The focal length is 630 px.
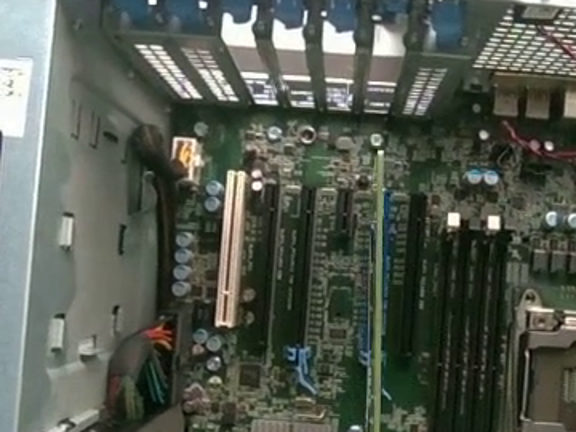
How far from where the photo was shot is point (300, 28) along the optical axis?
0.258m

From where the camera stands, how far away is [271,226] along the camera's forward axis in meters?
0.353

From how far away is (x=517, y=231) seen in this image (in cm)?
34.8

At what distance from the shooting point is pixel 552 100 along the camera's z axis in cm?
34.0

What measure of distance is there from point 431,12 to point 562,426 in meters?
0.235

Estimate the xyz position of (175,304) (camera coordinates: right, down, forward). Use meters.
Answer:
(-0.063, 0.050, 0.359)

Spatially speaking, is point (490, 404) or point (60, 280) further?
point (490, 404)

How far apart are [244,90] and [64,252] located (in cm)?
13.3

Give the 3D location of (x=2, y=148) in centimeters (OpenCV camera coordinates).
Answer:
(-9.6, -2.3, 22.4)

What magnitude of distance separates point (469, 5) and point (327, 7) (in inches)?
2.17

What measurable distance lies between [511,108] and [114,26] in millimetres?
206

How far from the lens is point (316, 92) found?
0.326 m

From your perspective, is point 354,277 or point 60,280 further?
point 354,277

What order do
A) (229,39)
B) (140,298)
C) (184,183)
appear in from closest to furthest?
1. (229,39)
2. (140,298)
3. (184,183)

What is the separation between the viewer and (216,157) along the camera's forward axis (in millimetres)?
367

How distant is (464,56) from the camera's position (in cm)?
25.2

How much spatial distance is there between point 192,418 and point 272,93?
0.184 meters

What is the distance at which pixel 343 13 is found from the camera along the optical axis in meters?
0.247

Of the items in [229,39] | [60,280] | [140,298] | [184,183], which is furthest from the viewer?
[184,183]

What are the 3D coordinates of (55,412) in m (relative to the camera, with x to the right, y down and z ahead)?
(-0.088, 0.075, 0.242)

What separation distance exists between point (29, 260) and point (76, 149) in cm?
5.1

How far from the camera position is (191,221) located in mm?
365

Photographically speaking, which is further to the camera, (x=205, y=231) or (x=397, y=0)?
(x=205, y=231)
